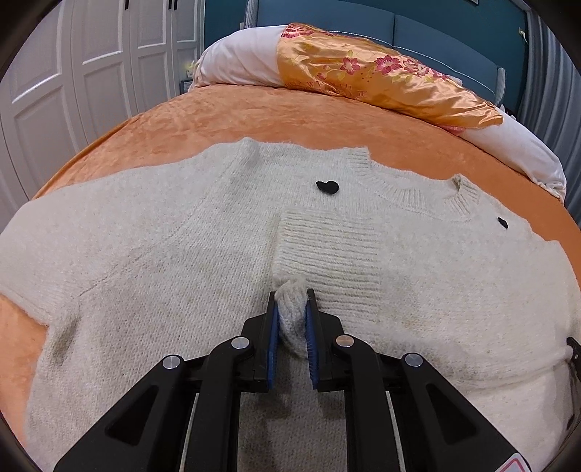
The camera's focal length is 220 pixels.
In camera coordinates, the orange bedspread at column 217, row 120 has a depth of 0.318 meters.
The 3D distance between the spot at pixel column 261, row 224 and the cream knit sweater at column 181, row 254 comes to 0.053 meters.
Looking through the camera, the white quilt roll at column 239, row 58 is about 0.523 meters away.
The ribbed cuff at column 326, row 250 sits 0.132 meters from the camera.
